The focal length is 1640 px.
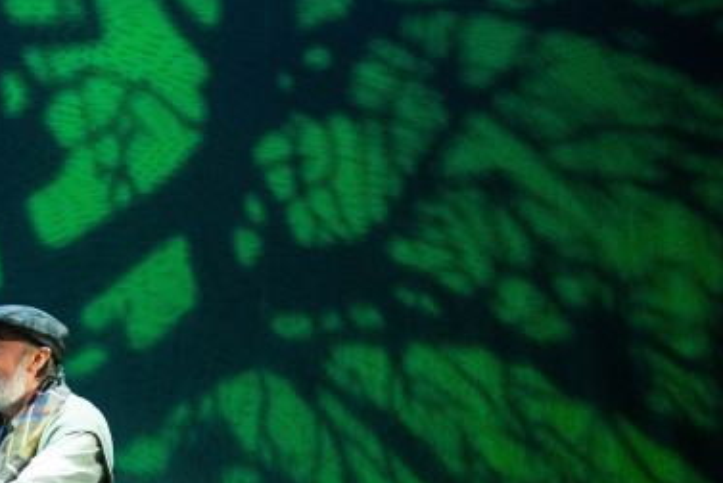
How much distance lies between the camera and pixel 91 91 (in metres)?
4.74

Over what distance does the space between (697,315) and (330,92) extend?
129cm

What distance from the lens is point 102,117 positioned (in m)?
4.72

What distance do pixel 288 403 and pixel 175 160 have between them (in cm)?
78

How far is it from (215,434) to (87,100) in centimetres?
103

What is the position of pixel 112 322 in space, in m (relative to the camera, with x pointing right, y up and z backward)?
(-0.70, -0.23, -4.56)

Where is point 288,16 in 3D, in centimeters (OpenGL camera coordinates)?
(-22, 68, -498)

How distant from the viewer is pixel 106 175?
4671mm

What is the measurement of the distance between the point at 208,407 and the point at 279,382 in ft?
0.73

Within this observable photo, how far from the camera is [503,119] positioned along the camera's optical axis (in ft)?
16.6

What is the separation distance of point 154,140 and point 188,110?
15 cm

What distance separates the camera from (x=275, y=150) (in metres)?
4.86

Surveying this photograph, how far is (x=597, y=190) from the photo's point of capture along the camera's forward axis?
16.7ft

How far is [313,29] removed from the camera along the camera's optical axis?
16.4 feet

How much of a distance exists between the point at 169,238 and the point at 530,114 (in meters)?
1.20

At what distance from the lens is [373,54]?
501cm

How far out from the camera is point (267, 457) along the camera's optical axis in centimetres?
461

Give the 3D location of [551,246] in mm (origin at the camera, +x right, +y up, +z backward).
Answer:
(568, -17, -4986)
